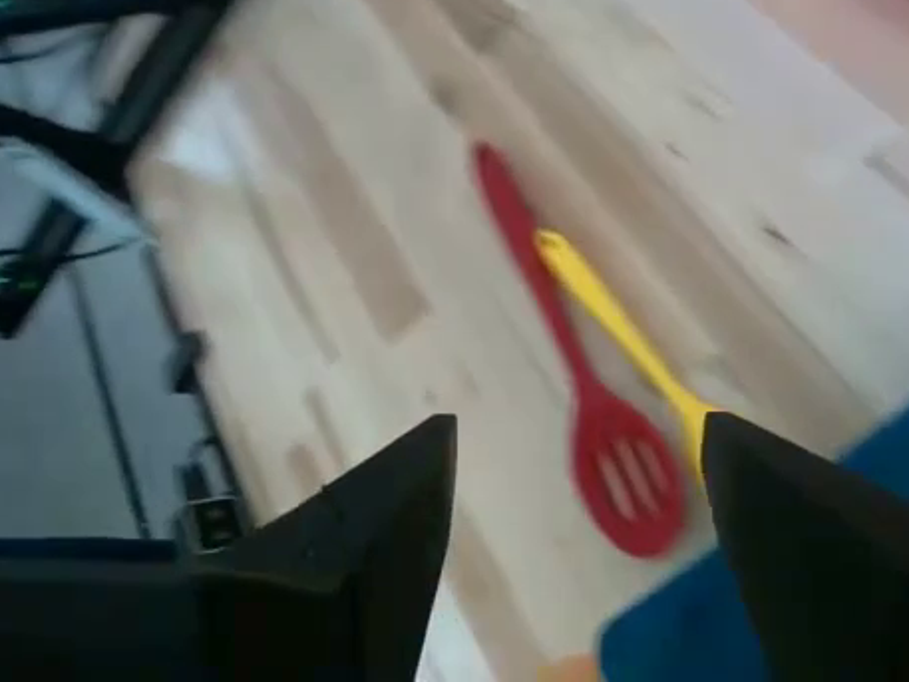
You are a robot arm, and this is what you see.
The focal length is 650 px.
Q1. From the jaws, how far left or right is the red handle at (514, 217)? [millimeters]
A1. left: 16 mm

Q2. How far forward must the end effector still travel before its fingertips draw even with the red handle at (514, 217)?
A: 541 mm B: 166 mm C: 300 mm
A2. C

